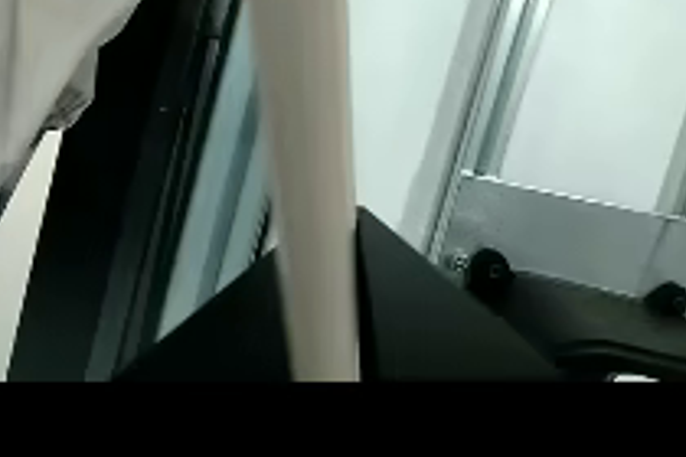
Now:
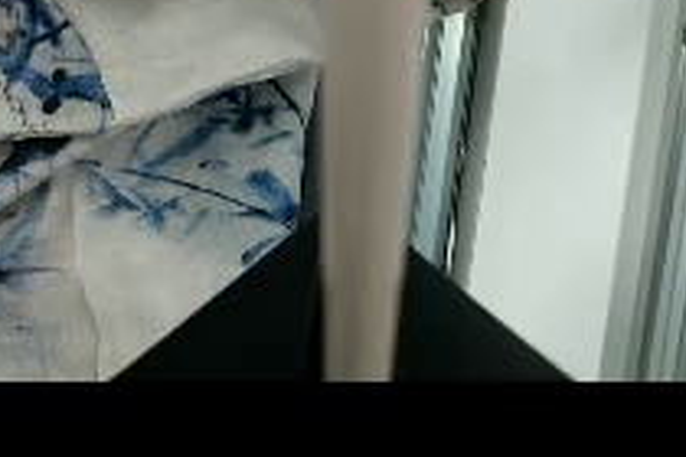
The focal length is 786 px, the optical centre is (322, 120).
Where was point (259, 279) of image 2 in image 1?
on the gripper
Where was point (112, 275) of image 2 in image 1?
out of view
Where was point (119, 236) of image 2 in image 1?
out of view
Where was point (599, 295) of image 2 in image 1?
[451, 15]
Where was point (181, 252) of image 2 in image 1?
out of view
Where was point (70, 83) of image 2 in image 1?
out of view
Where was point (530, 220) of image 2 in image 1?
out of view
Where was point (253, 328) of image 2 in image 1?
on the gripper
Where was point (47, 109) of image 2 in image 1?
out of view
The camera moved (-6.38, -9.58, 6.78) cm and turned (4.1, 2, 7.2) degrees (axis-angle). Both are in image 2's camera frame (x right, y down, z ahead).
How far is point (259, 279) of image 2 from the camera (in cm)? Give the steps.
In image 1: it moves with the camera, so can't triangulate
Depth by eye ≈ 8.5 cm
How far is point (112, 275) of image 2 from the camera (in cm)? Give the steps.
In image 1: out of view, so can't triangulate
Depth by eye ≈ 23.9 cm
